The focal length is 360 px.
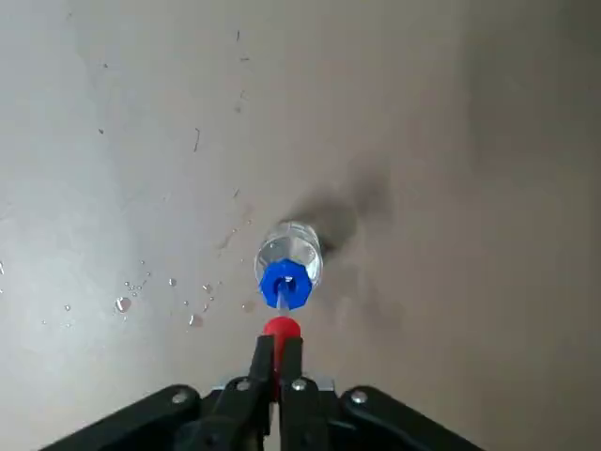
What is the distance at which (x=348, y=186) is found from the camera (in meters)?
0.340

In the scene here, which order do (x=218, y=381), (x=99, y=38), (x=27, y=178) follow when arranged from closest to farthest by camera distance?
(x=99, y=38), (x=27, y=178), (x=218, y=381)

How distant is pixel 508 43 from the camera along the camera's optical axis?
314 mm

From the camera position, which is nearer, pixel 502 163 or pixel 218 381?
pixel 502 163

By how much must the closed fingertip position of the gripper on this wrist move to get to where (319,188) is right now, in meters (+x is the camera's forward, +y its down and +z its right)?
(0.184, -0.091, 0.025)

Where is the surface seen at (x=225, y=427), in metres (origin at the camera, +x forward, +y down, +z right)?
(0.082, 0.045, -0.017)

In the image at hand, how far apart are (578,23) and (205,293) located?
1.364 ft

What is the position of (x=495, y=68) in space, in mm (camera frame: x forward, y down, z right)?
(319, -141, 171)

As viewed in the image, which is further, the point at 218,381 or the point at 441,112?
the point at 218,381

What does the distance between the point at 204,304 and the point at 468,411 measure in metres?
0.312

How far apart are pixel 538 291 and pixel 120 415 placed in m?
0.400

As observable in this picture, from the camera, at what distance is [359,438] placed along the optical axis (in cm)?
9.9

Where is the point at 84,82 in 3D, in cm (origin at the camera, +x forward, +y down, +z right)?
(31.4, -12.6, -18.9)

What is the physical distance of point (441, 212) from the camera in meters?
0.348

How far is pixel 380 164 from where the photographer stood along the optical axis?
336mm

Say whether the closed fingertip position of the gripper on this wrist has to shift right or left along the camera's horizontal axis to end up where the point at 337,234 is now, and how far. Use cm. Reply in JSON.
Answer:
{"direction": "right", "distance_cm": 4.3}

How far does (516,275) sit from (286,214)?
0.785 ft

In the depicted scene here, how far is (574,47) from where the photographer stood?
1.038ft

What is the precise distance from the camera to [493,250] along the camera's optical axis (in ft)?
1.174

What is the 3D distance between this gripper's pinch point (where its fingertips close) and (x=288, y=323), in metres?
0.013

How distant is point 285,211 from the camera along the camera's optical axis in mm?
344

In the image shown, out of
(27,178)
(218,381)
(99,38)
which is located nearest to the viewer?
(99,38)

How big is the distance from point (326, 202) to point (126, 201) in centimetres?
18.7

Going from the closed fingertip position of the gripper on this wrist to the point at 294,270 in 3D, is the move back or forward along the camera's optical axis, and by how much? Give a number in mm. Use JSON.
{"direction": "forward", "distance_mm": 92}

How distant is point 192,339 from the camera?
1.225 feet

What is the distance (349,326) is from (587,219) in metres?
0.256

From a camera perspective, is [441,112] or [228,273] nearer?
[441,112]
